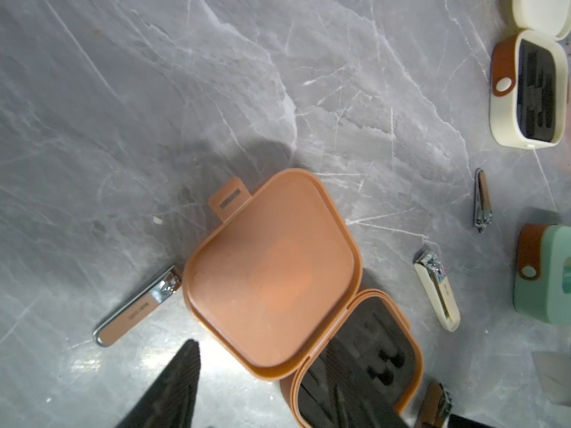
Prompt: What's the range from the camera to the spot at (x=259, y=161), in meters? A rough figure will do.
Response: I'd estimate 0.16 meters.

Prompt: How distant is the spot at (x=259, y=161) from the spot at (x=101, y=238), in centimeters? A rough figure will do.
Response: 10 centimeters or so.

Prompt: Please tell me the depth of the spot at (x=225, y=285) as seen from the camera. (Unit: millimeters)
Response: It's about 136 millimeters away.

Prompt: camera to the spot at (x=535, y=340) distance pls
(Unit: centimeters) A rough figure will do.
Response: Its depth is about 34 centimeters.

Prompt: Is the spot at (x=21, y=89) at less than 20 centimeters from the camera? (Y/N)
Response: Y.

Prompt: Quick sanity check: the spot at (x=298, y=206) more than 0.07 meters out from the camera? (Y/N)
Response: Y.

